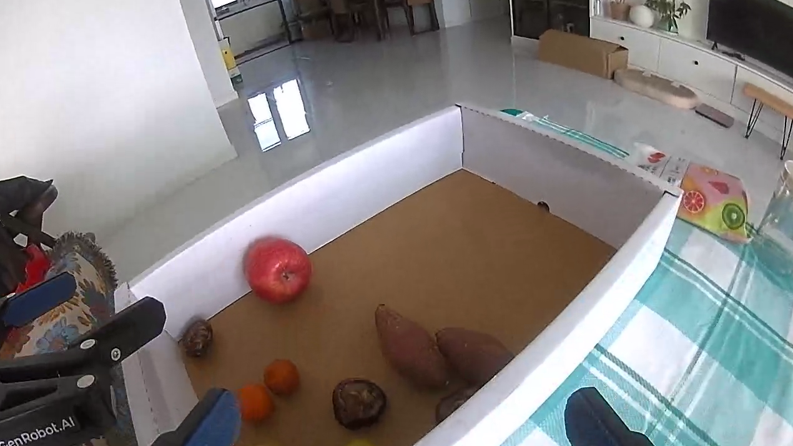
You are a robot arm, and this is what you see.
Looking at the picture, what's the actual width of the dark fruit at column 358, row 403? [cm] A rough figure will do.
4 centimeters
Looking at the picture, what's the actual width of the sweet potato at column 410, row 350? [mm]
41 millimeters
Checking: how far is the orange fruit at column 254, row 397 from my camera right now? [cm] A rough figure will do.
30 centimeters
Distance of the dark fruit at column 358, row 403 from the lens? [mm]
287 millimeters
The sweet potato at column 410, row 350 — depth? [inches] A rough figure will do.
12 inches
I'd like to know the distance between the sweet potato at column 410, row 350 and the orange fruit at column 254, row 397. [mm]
141 millimeters
